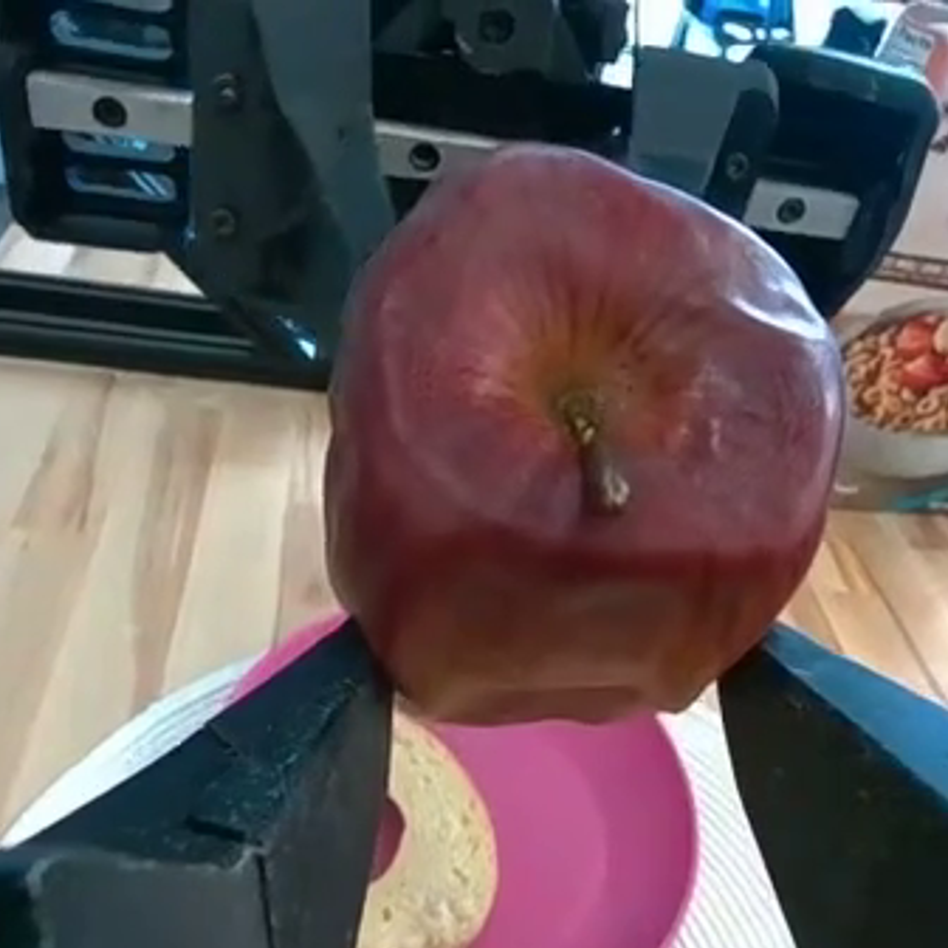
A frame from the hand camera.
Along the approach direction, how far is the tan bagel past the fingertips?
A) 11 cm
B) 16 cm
B) 16 cm
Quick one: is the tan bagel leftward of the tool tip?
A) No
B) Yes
B) Yes
